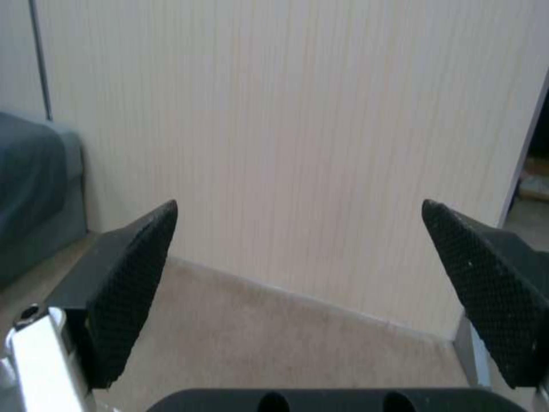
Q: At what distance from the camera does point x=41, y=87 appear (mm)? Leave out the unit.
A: 892
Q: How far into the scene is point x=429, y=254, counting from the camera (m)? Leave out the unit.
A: 0.710
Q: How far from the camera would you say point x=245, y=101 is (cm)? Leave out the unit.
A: 72.1
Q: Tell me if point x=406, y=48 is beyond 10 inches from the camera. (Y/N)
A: Y
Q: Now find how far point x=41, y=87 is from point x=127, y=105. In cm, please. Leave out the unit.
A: 32.6
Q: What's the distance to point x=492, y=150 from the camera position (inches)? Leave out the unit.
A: 23.4
